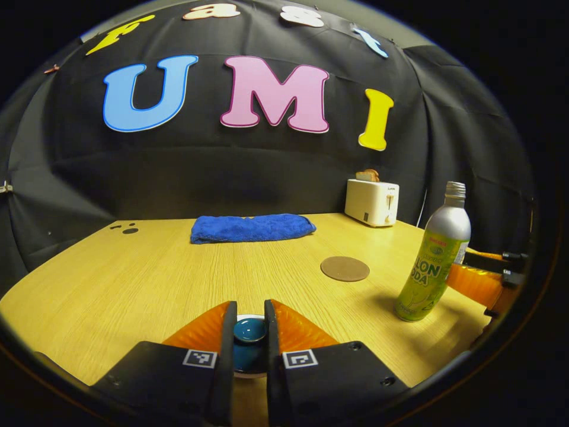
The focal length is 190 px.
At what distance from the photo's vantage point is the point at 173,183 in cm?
53.1

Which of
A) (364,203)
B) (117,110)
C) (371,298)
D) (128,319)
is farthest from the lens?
(364,203)

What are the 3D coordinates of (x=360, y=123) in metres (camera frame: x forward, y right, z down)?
(0.635, 0.322, -0.406)

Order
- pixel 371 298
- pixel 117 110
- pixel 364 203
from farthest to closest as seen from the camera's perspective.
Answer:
1. pixel 364 203
2. pixel 117 110
3. pixel 371 298

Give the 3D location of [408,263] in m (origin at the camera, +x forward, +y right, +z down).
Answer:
(0.358, 0.297, 0.126)

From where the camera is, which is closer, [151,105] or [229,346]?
[229,346]

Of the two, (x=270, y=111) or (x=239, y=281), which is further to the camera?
(x=270, y=111)

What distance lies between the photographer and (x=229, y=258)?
1.233 feet

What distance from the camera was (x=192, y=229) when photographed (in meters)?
0.478

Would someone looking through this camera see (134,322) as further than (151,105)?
No

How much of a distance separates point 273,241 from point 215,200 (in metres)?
0.269

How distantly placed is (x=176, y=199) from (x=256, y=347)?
603mm

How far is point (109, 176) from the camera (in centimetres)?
42.2

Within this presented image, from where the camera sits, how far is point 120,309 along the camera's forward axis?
0.498 ft

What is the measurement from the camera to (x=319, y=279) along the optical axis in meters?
0.315

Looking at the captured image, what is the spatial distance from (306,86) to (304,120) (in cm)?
15.2

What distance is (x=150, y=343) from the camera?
5.0 centimetres

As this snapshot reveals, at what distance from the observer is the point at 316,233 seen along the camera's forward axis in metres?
0.560

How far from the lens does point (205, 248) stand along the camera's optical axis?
41.1 centimetres

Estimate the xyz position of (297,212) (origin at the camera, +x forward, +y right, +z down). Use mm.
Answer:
(731, 53, -4)

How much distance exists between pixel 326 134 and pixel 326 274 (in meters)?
0.545

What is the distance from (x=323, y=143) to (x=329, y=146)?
24mm

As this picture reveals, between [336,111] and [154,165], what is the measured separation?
0.682 metres
